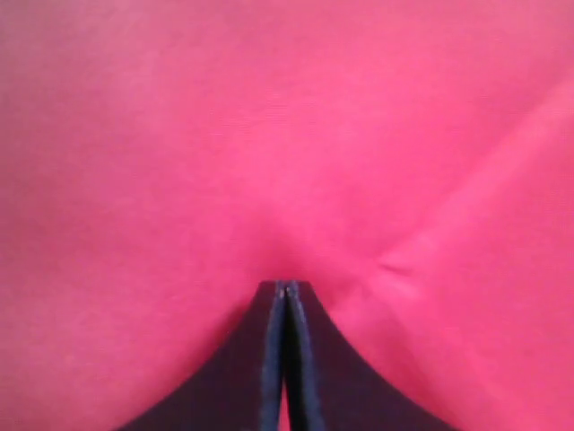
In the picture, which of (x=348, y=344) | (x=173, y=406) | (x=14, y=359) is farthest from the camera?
(x=14, y=359)

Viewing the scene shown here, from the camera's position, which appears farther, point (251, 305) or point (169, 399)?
point (251, 305)

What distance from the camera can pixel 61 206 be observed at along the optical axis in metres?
0.111

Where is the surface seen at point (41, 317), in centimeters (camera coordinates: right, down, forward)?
(-6.0, 3.0, 11.0)

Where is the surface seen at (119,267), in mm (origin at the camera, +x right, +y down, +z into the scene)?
(-43, 19, 115)

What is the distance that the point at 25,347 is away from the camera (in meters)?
0.108

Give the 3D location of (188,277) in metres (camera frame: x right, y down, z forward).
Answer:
(-0.026, 0.022, 0.118)

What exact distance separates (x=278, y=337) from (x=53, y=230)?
6.3 centimetres

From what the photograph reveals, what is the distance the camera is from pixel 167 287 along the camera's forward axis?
0.384ft

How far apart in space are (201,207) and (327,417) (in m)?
0.070

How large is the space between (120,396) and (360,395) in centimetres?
7.4

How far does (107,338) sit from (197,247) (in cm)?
3.2

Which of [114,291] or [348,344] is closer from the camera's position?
[348,344]

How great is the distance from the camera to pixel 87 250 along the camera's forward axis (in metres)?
0.113

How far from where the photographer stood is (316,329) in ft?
0.295

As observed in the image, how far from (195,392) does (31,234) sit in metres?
0.067

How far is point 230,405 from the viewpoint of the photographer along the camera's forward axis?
6.4cm

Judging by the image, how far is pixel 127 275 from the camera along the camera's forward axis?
11.5 centimetres

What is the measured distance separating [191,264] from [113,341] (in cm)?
2.7

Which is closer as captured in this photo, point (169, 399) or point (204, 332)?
point (169, 399)

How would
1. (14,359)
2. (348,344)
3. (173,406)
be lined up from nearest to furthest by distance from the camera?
1. (173,406)
2. (348,344)
3. (14,359)

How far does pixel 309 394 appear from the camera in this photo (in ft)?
0.224

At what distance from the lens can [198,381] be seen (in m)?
0.071
